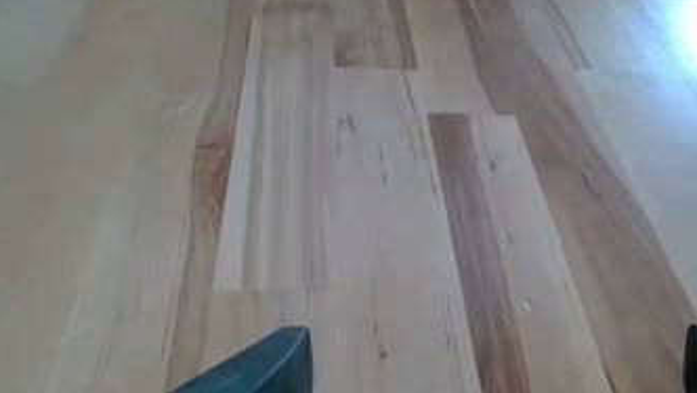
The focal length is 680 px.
Prompt: What depth would a depth sensor at the camera report for pixel [11, 183]?
a: 28.1 cm
b: 8.9 cm
c: 15.8 cm
Response: a

Prompt: Checking: how far is pixel [97, 93] from my camera right now?
a: 33.0 cm
b: 134.6 cm
c: 66.7 cm
Response: a

Prompt: is pixel [630, 207] nearer to camera compared to pixel [24, 328]
a: Yes
b: No
Response: b

Prompt: How far away does pixel [548, 368] sit from the point where this was shot?
a: 44.4 cm
b: 21.8 cm
Response: b

Prompt: Estimate the distance from the camera to pixel [590, 51].
a: 76.1 cm
b: 38.8 cm
Response: b

Prompt: Find the depth of pixel [108, 122].
a: 105.5 cm
b: 57.5 cm
c: 31.3 cm
Response: c

